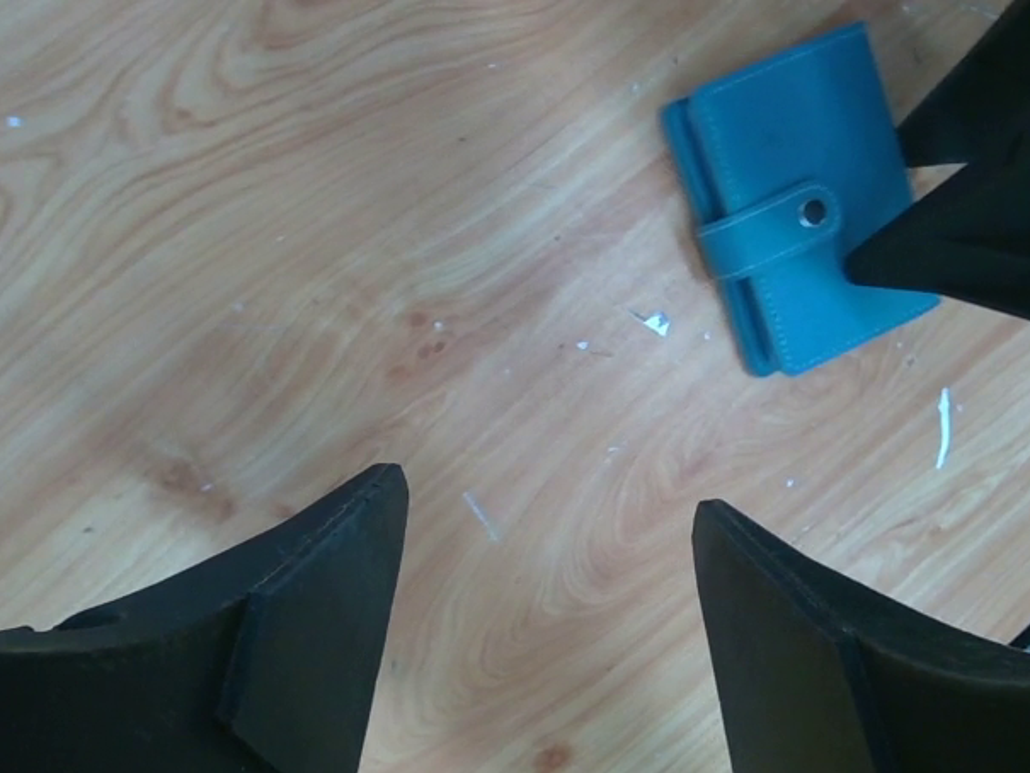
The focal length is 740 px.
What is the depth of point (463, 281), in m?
0.25
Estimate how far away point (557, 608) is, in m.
0.28
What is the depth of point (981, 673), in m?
0.06
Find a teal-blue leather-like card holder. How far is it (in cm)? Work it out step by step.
Pixel: (780, 135)
Edge pixels: (759, 63), (845, 350)
Apparent size = √((845 - 759)² + (350 - 63)²) = 300 px
Real size ≈ 10.2 cm
Depth = focal length × real size / apparent size = 740 × 10.2 / 300 = 25.2 cm
